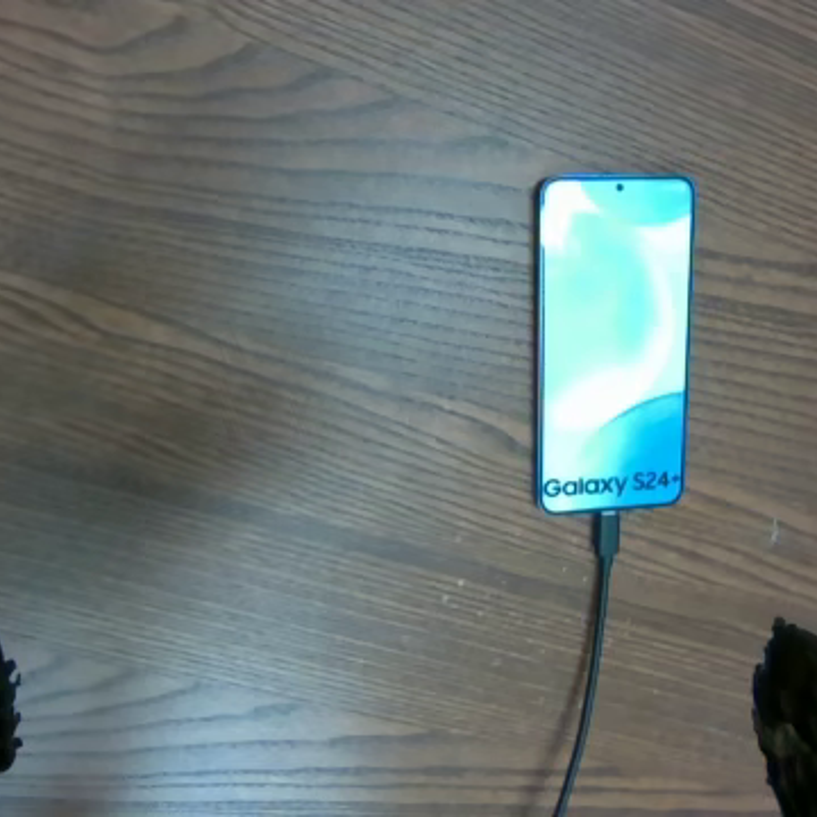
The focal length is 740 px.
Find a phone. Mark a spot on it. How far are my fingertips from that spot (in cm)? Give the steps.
Where the fingertips would meet: pixel (356, 670), depth: about 9.5 cm
Phone: pixel (618, 219), depth: about 33.5 cm
Ahead = object depth - fingertip depth = 33.5 - 9.5 = 24.0 cm
Right of the fingertips: about 11.6 cm
Down from the fingertips: about -12.1 cm
Distance = sqrt(ahead^2 + right^2 + down^2) = sqrt(24.0^2 + 11.6^2 + (-12.1)^2) = 29.3 cm
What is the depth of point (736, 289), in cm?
36.0
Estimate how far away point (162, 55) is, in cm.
30.2
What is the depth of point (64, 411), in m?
0.320
